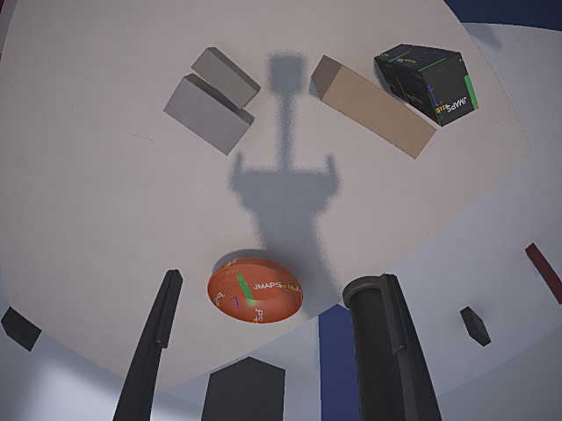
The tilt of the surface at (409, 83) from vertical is 0°.
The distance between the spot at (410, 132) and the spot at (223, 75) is 0.195 meters.
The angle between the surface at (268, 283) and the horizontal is 0°.
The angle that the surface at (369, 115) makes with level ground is 0°.
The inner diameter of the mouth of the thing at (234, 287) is 0.159 meters.
